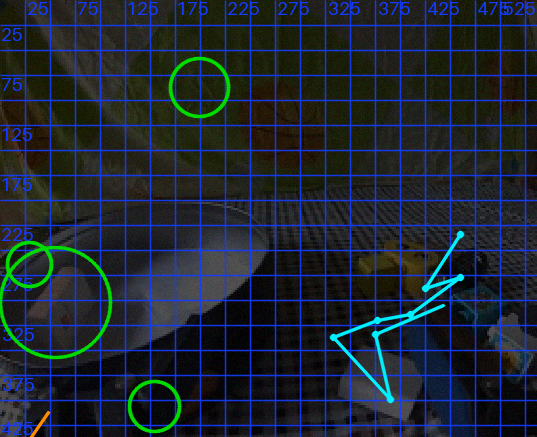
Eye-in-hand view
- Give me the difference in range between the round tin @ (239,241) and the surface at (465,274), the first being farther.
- 11.3 centimeters.
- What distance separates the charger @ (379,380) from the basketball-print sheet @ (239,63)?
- 48.9 centimeters.
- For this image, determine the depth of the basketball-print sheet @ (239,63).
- 46.2 centimeters.
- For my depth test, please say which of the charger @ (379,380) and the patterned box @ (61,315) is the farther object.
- The patterned box.
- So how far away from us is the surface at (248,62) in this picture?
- 46.4 centimeters.
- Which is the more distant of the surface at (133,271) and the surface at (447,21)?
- The surface at (447,21).
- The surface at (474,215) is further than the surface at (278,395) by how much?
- 25.7 centimeters.
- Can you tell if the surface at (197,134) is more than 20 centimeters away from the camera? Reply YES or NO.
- YES.
